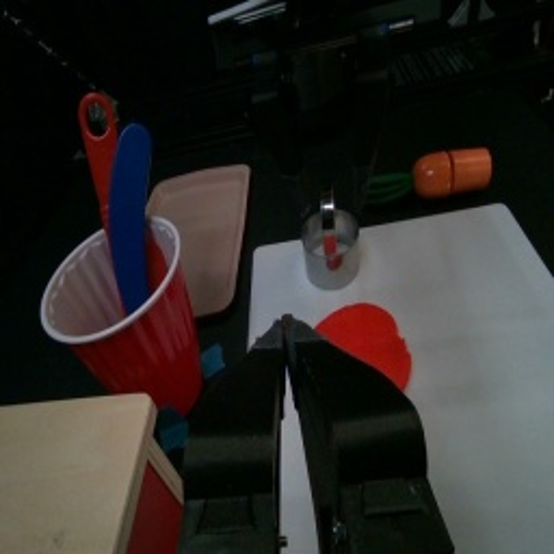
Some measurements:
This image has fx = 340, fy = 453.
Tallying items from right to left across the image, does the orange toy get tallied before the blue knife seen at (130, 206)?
yes
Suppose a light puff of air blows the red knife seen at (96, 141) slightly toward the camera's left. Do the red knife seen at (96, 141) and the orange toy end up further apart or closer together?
further apart
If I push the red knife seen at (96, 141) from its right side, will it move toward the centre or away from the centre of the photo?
away from the centre
